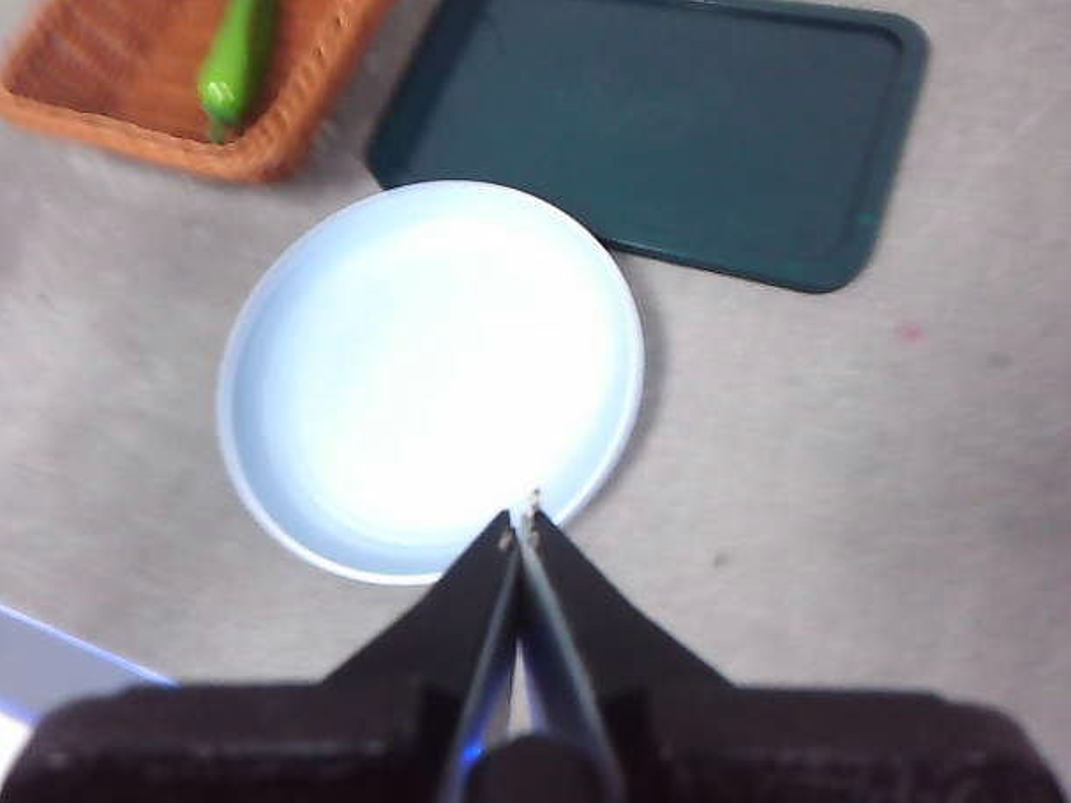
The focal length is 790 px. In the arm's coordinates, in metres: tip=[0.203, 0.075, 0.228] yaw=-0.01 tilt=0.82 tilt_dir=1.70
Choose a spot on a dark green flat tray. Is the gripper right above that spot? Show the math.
Dark green flat tray: at (683, 113)
Going straight down, the gripper lands at: (590, 662)
Offset right in the image ≈ 0.055 m
Offset up in the image ≈ 0.267 m
Image right, in the arm's axes = (cos(yaw), sin(yaw)) = (cos(-0.01), sin(-0.01)) = (1.000, -0.010)
Image up, in the arm's axes = (-sin(yaw), cos(yaw)) = (0.010, 1.000)
Move = offset right × image right + offset up × image up = 0.055 × (1.000, -0.010) + 0.267 × (0.010, 1.000) = (0.058, 0.266) m
New position = tip + move = (0.203, 0.075) + (0.058, 0.266) = (0.261, 0.341) m
Distance to move = √(0.058² + 0.266²) = 0.272 m
Lined up (within 0.02 m)? 0.272 ≥ 0.02, so no
